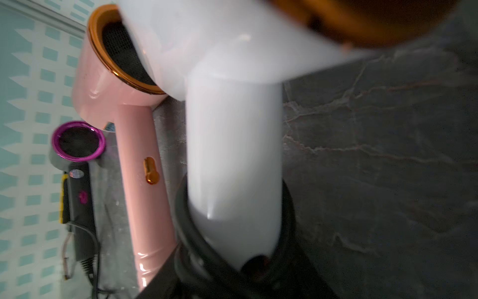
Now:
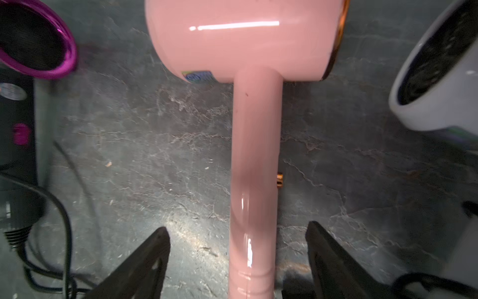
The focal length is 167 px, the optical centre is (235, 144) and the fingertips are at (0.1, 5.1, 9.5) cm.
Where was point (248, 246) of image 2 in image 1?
[133, 233]
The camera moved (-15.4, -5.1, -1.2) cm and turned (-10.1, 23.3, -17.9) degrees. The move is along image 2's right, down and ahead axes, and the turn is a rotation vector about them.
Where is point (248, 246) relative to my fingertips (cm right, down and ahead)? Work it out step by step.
Match in image 1: (133, 233)
Lens distortion: small
With the camera's turn undone = (133, 233) rotated by (10.1, -23.3, 17.9) degrees = (-17, 170)
Disparity in x = -17 - 248 = -265 px
Pixels from centre = -17 - 235 = -252 px
Depth = (focal length * move right - pixels from centre * move ahead) / disparity = (167 * (-15.4) - (-252) * (-1.2)) / (-265) = (-2571.8 - 302.4) / (-265) = -2874.2 / (-265) = 10.8 cm
Right of the camera ≈ 0.8 cm
Down from the camera ≈ 6.1 cm
From the fingertips = (right, down, depth) - fingertips = (0.8, 6.1, 10.8) - (0.1, 5.1, 9.5) = (0.7, 1.0, 1.3) cm
If I closed now, would that point be between the fingertips? maybe
